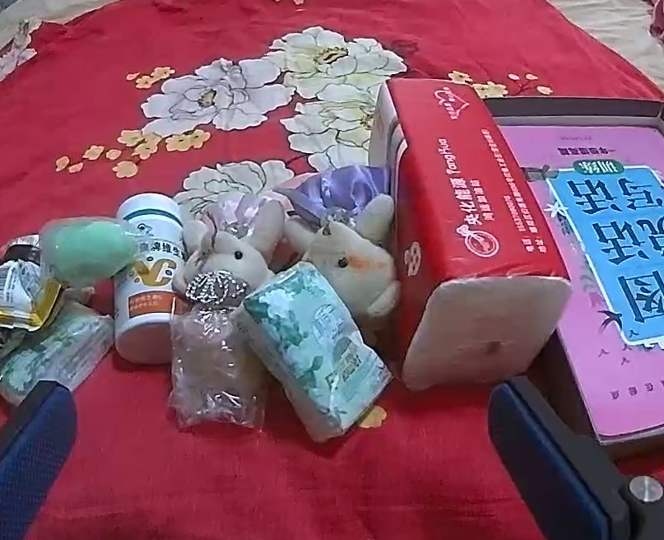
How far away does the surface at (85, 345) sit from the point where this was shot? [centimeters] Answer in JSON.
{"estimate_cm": 26.6}

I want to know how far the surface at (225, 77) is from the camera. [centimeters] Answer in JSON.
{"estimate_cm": 50.9}

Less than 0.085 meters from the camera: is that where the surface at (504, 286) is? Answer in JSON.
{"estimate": false}

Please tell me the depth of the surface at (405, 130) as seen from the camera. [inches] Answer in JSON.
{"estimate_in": 11.0}

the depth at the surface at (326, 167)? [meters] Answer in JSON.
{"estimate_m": 0.383}

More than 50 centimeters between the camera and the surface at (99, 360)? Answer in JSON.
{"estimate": false}

